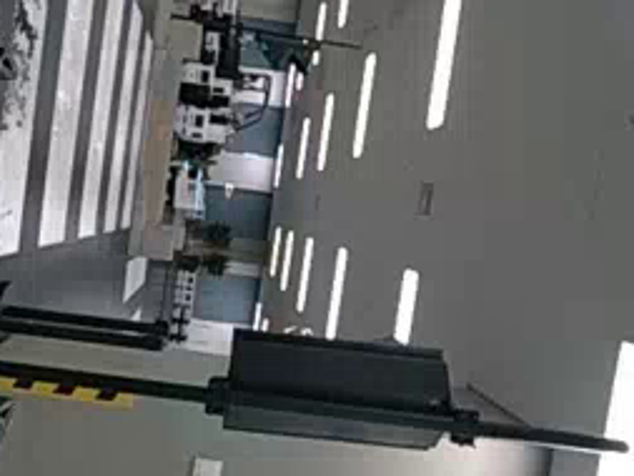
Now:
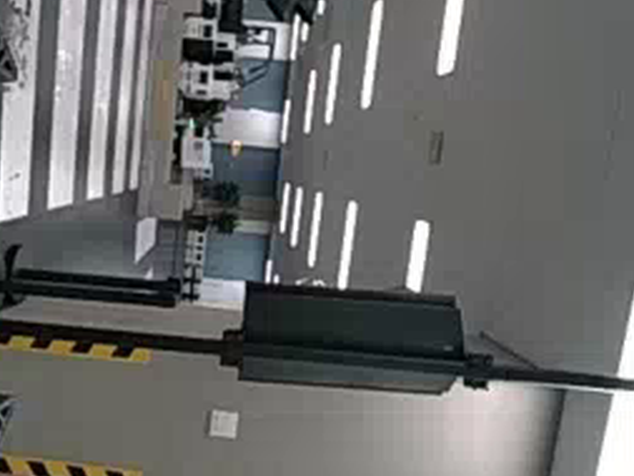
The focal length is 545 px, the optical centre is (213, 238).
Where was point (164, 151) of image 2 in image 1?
[157, 192]
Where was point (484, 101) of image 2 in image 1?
[472, 156]
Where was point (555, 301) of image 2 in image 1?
[541, 357]
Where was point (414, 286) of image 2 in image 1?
[402, 338]
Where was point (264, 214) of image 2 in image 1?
[255, 256]
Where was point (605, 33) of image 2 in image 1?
[587, 97]
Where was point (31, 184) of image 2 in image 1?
[23, 222]
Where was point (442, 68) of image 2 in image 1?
[432, 122]
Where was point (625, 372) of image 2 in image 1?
[612, 432]
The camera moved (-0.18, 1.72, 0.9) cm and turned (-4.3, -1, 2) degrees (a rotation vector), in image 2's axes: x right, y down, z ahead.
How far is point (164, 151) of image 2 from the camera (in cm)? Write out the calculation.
Match in image 1: (157, 192)
Lens distortion: small
Corrected for the turn = (157, 192) rotated by (4.3, 1, -2) degrees = (164, 152)
Parallax in y = 152 − 151 = 1 px, too small to triangulate
Depth by eye ≈ 731.7 cm
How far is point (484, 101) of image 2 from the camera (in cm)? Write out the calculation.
Match in image 1: (472, 156)
Lens distortion: small
Corrected for the turn = (472, 156) rotated by (4.3, 1, -2) degrees = (484, 103)
Parallax in y = 103 − 101 = 2 px, too small to triangulate
Depth by eye ≈ 358.5 cm
